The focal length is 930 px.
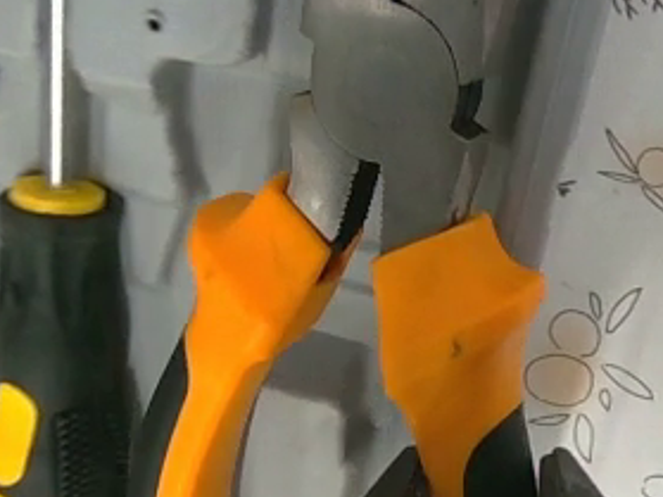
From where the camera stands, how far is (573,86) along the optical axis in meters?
0.14

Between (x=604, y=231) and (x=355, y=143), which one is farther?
(x=604, y=231)

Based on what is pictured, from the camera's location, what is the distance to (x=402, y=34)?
0.12 m

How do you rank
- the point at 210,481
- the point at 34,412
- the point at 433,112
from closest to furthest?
1. the point at 433,112
2. the point at 210,481
3. the point at 34,412

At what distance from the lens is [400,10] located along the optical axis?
0.12 metres

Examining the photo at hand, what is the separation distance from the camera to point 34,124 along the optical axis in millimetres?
163

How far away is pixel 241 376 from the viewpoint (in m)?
0.13

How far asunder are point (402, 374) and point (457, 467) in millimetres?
15

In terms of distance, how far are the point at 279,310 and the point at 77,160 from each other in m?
0.06

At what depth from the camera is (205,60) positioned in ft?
0.48

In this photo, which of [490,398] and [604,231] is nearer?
[490,398]

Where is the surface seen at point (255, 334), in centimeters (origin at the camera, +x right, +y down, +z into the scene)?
(-1.0, 1.2, 13.0)

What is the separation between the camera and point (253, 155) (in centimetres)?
16.5

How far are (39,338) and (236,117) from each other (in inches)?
1.97

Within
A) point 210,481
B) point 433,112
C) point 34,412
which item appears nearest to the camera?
point 433,112

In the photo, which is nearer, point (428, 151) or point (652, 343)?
point (428, 151)

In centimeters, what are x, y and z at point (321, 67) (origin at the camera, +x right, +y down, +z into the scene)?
(-0.1, -2.2, 12.2)

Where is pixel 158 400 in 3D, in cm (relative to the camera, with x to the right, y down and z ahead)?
(-2.6, 2.3, 14.4)

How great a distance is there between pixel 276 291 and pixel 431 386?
2.4 centimetres

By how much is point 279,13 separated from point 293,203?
1.44 inches

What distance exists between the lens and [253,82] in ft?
0.53

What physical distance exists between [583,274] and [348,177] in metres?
0.06

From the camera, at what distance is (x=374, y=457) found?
172 millimetres
